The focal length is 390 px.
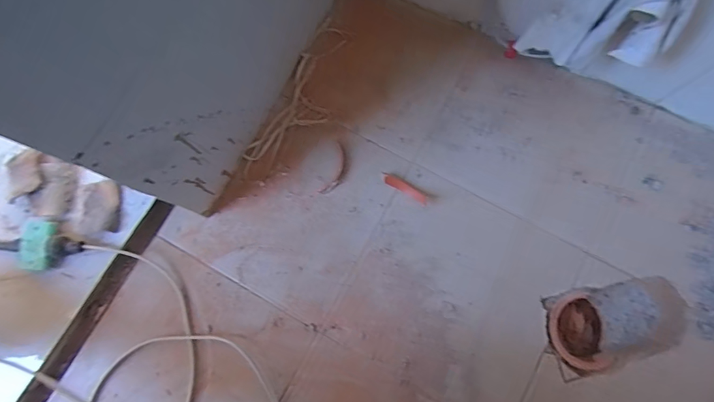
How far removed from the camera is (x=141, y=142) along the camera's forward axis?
1.322 feet

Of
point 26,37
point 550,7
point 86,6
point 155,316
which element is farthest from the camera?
point 155,316

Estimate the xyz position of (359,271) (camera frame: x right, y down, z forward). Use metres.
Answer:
(0.004, 0.109, 0.596)

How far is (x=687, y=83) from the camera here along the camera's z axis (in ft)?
1.934

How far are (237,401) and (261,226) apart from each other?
10.26 inches

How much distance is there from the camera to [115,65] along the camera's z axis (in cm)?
32.2

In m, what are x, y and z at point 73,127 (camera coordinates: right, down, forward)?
(-0.226, -0.059, 0.308)

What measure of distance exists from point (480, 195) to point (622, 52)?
0.259m

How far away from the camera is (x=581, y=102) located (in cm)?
65.3

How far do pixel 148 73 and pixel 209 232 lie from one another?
0.995 ft

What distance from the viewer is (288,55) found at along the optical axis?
64.7 centimetres

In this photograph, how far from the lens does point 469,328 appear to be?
0.577 m

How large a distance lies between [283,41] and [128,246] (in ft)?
1.341

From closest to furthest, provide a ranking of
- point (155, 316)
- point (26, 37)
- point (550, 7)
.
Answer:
point (26, 37), point (550, 7), point (155, 316)

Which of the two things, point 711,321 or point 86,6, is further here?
point 711,321

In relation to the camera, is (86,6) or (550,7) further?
(550,7)

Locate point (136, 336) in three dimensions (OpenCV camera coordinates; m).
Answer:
(-0.337, 0.207, 0.589)

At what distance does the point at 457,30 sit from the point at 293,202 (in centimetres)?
41.5

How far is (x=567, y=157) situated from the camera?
2.068 ft

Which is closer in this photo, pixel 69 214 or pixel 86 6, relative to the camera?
pixel 86 6

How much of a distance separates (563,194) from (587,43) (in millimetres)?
228

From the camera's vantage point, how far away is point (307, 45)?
2.228 feet

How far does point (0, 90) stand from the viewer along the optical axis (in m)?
0.207
